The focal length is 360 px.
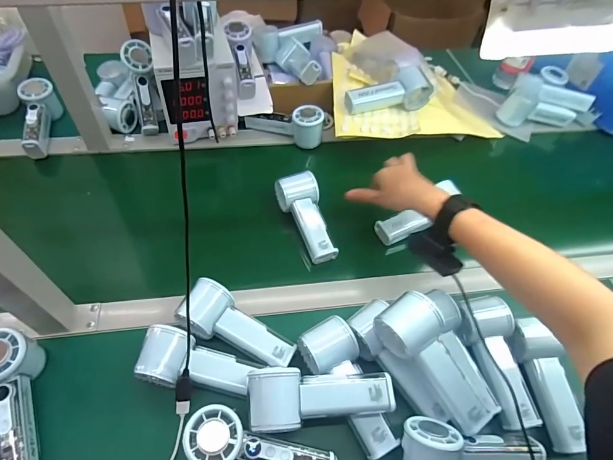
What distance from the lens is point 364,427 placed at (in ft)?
1.303

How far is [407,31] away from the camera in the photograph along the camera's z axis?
203.2 cm

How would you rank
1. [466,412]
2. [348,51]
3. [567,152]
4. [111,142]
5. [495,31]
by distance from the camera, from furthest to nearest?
[567,152] > [348,51] > [111,142] > [466,412] > [495,31]

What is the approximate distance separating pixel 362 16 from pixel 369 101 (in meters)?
2.020

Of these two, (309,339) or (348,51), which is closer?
(309,339)

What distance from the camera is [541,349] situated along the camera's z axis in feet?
1.502

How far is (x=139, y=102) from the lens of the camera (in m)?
0.665

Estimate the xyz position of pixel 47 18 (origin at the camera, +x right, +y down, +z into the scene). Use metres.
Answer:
(-0.339, -0.276, 0.457)

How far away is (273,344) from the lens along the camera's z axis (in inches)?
17.26

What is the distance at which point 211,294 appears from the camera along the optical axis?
0.438m

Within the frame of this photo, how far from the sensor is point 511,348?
1.559ft

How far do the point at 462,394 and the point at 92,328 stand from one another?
45.5 cm

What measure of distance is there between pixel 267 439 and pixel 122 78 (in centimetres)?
68.8

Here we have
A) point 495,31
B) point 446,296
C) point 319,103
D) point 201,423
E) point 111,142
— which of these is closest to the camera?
point 495,31

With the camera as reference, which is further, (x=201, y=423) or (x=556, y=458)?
(x=556, y=458)

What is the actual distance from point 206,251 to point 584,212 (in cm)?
82.8

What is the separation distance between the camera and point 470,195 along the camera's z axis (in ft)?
3.154

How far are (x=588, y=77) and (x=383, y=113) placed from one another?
539 millimetres

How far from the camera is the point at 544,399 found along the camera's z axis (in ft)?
1.474

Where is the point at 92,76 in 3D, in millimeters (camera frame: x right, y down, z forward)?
(-364, -260, 597)

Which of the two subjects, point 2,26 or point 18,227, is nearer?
point 2,26

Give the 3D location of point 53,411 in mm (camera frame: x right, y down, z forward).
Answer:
(-301, 216, 405)

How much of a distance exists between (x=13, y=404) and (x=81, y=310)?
4.98 inches
